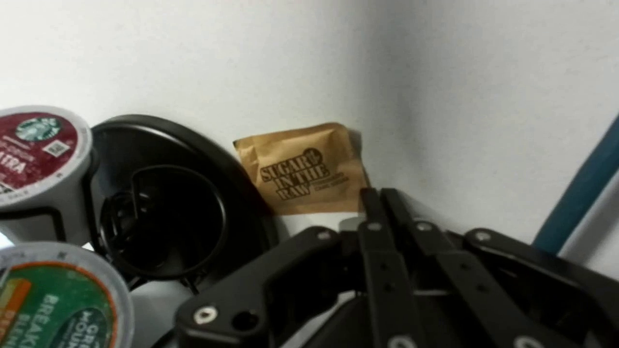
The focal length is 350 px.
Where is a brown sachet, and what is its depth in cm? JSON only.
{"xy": [301, 167], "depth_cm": 17.4}
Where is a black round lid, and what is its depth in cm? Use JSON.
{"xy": [175, 204], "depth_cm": 17.2}
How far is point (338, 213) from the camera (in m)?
0.18
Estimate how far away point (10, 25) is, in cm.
20.1
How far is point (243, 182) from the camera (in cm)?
18.3
